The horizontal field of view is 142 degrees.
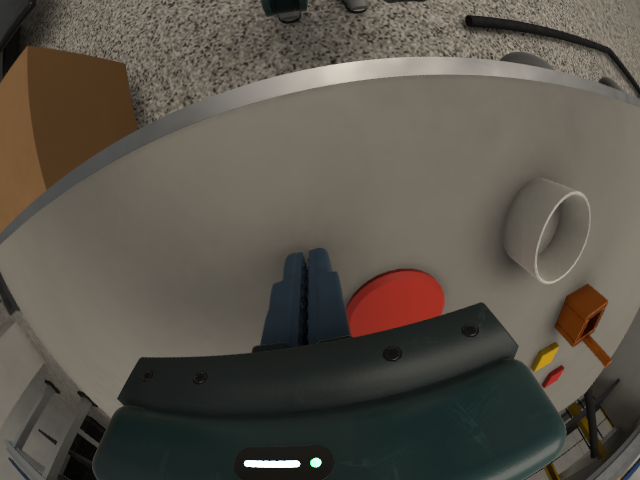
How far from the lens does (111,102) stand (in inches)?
22.81

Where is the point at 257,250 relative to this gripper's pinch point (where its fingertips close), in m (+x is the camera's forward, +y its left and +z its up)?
(0.015, 0.035, 0.008)

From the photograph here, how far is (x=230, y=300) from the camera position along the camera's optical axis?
7.21 inches

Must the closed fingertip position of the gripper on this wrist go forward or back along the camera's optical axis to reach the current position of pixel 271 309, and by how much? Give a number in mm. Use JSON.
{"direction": "back", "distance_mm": 50}

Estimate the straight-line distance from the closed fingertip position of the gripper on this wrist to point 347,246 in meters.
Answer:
0.03

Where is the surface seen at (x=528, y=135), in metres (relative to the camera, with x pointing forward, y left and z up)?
(0.138, -0.157, 0.079)

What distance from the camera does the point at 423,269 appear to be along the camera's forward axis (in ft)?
0.59

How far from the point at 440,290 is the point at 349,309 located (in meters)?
0.07

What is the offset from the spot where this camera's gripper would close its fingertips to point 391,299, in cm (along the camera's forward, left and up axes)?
(2.6, -5.8, -2.8)

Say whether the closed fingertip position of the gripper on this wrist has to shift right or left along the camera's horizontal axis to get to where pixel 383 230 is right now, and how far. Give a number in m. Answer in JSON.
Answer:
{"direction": "right", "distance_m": 0.048}

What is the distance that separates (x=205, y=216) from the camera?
15.6 cm

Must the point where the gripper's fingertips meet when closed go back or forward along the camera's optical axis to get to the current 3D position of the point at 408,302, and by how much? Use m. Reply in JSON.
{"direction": "forward", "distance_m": 0.028}

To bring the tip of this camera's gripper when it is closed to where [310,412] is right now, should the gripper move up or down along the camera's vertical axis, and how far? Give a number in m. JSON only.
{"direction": "down", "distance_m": 0.022}

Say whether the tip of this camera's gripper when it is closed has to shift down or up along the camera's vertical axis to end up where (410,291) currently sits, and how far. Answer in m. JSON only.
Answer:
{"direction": "down", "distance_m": 0.022}

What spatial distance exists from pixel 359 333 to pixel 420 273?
6.6cm

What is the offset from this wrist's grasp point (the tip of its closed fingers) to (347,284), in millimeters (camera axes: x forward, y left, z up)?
(29, -26, -17)

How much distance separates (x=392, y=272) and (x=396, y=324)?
0.153 ft

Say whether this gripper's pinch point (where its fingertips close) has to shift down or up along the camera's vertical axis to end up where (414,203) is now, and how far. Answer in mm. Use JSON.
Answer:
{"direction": "up", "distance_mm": 38}

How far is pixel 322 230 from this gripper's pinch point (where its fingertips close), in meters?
0.03

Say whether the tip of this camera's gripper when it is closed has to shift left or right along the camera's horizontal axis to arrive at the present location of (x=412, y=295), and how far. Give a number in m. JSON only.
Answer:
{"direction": "right", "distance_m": 0.074}
